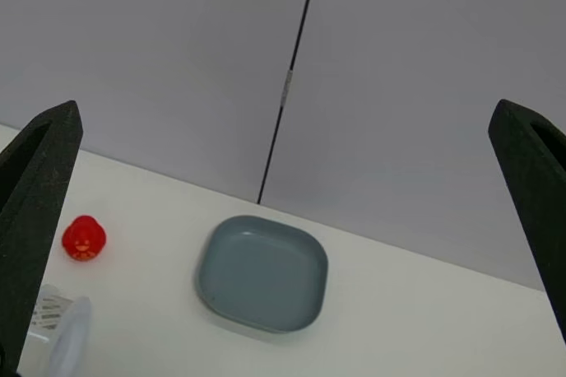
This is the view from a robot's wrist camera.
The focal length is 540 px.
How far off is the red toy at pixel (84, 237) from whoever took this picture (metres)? 0.572
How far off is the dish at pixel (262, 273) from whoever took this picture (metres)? 0.601
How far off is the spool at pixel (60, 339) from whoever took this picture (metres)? 0.432
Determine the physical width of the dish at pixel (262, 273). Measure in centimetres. 14.2
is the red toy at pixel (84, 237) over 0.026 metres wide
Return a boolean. true
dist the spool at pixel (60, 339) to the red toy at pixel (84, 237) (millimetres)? 152
